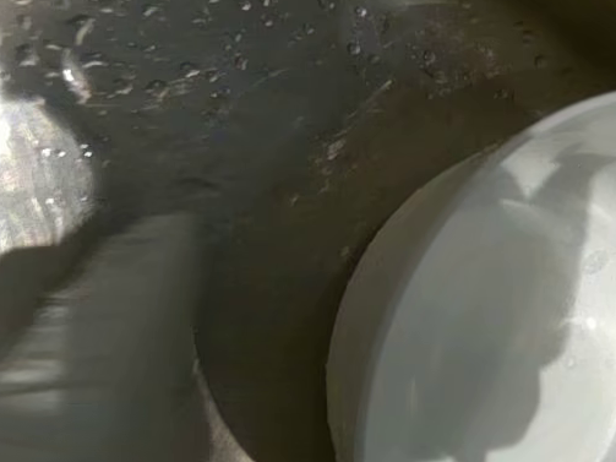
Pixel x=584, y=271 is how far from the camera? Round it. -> 7 inches.
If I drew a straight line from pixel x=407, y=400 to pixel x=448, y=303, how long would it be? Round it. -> 1 inch.
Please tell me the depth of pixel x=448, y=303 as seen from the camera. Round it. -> 7 inches.
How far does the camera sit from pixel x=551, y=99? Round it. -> 8 inches.
